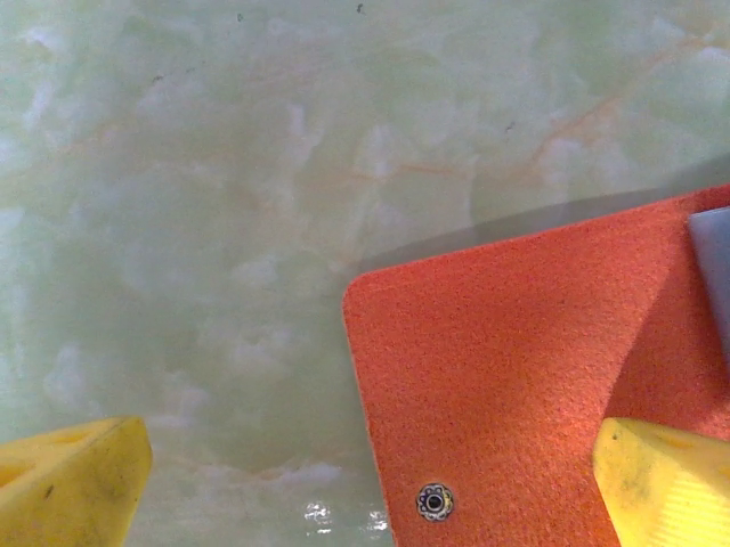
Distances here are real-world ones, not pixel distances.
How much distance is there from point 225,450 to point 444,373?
0.055m

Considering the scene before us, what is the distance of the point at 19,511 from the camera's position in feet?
0.199

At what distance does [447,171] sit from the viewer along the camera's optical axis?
10.0cm

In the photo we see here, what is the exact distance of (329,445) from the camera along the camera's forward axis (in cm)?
10.2

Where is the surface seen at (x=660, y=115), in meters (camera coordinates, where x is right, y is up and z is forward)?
(0.063, 0.034, 0.095)

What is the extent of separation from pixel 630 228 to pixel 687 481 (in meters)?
0.047

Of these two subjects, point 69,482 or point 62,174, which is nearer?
point 69,482

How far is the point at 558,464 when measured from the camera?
93 millimetres

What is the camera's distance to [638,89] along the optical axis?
95 millimetres

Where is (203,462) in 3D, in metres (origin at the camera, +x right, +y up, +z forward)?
(-0.038, -0.045, 0.106)

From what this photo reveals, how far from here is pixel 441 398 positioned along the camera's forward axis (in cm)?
9.6

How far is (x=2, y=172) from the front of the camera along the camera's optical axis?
0.112 meters

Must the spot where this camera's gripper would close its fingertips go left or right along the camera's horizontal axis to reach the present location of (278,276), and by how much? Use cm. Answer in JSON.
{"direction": "left", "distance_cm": 2.1}

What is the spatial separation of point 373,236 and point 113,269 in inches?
2.52

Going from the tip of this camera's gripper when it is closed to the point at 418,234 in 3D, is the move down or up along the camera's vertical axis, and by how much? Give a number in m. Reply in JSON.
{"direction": "up", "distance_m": 0.038}

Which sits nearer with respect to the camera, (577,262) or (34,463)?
(34,463)

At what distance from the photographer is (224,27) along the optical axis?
0.106m

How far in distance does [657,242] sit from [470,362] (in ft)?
0.148

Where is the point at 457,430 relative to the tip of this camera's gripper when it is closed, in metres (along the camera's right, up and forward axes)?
(0.019, -0.004, 0.001)

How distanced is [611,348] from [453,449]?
39 millimetres

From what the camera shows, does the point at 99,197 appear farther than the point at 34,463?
Yes

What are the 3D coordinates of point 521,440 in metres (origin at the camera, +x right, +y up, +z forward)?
(0.033, -0.035, 0.094)

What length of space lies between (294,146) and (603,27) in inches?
2.85

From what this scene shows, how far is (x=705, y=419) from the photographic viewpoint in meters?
0.089

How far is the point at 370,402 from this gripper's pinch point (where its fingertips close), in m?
0.004
